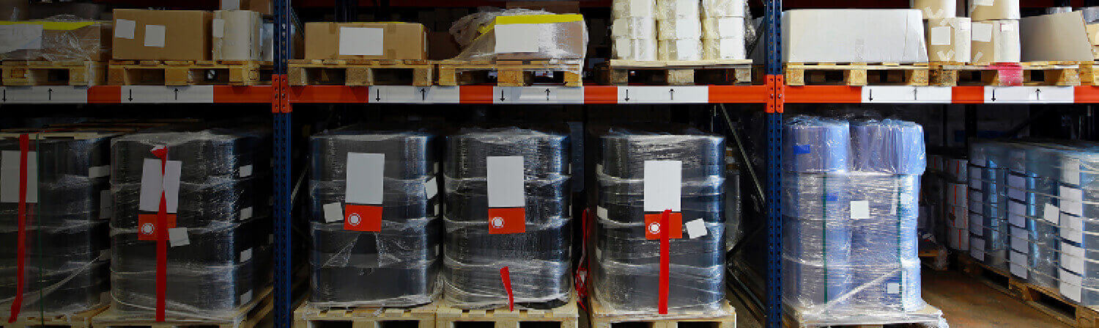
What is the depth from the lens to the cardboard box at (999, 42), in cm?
405.9
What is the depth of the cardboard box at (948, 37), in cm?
396.5
